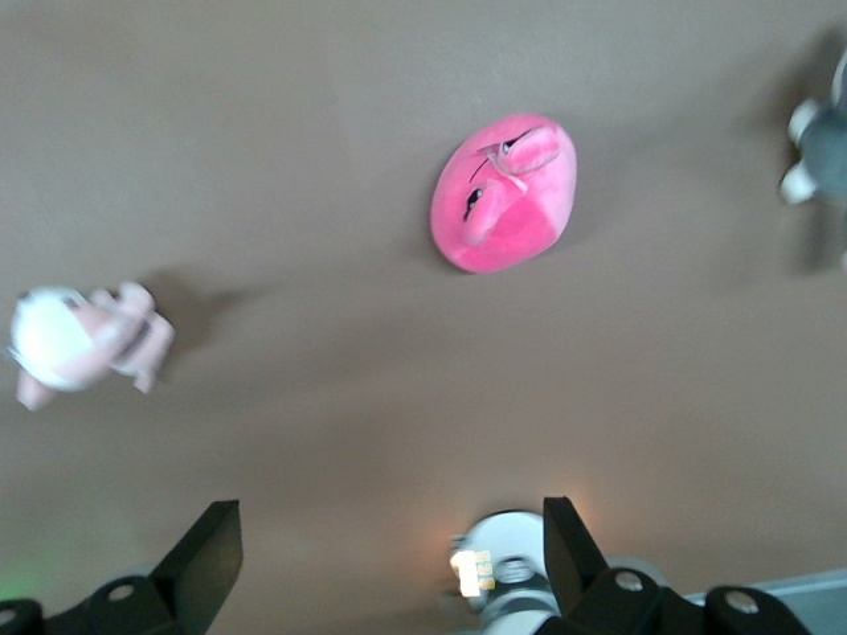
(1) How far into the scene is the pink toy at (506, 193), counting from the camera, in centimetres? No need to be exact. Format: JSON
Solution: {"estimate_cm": 50}
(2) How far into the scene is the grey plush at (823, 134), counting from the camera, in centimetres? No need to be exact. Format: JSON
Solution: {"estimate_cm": 57}
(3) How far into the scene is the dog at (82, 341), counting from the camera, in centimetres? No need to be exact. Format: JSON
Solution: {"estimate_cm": 58}
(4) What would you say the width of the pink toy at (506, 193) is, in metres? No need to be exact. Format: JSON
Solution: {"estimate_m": 0.18}
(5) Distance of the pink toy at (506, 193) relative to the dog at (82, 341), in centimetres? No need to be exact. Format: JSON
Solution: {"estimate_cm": 50}
